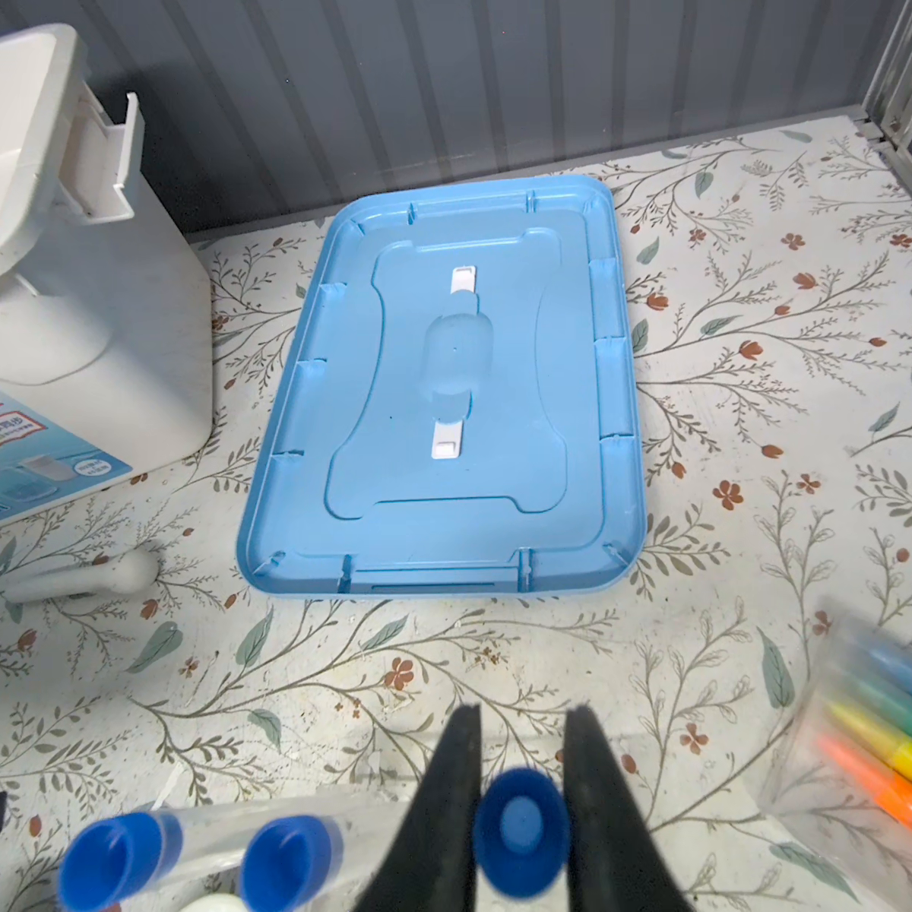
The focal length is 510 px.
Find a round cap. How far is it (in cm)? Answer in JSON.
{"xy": [296, 850], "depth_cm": 10.9}
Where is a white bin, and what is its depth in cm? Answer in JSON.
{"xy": [17, 318], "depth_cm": 23.5}
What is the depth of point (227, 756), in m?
0.268
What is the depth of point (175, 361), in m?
0.342
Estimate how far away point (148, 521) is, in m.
0.342
